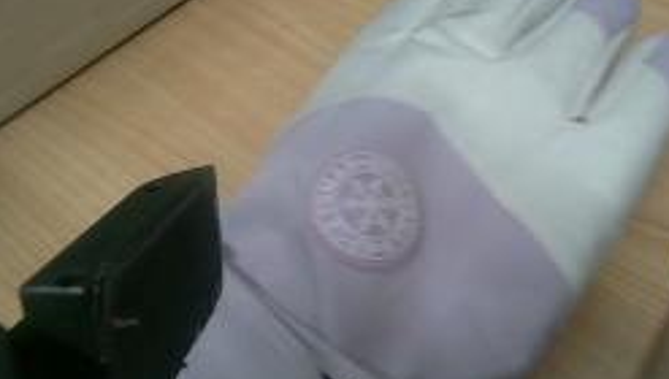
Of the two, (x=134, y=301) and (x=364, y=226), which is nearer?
(x=134, y=301)

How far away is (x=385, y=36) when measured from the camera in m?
0.191

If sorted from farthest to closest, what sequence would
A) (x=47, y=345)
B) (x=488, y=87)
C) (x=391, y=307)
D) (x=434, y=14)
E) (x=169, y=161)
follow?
(x=169, y=161) > (x=434, y=14) > (x=488, y=87) > (x=391, y=307) > (x=47, y=345)

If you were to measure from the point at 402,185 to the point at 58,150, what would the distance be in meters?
0.177

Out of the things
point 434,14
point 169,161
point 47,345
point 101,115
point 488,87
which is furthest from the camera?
point 101,115

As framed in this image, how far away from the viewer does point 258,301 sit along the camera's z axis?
0.139 metres

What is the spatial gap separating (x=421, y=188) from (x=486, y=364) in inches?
1.92

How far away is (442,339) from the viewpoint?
0.145m

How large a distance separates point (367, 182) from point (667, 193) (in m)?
0.129

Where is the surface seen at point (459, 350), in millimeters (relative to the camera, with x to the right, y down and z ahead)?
(31, 40, 144)

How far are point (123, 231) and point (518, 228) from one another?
0.356ft

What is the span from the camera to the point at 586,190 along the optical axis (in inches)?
6.13

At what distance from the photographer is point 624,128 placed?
0.161m

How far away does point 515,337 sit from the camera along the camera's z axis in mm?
145

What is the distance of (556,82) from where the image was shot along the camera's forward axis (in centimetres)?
16.9

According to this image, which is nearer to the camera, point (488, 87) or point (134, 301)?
point (134, 301)

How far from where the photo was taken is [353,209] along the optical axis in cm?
15.7

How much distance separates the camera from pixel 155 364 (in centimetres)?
7.9

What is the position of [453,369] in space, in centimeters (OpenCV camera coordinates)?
(2.9, 4.4, 14.3)

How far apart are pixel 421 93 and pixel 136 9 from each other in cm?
18.3

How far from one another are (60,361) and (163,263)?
0.016 m

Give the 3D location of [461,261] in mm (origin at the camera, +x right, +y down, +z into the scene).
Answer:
(34, 19, 153)

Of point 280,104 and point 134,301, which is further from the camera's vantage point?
point 280,104
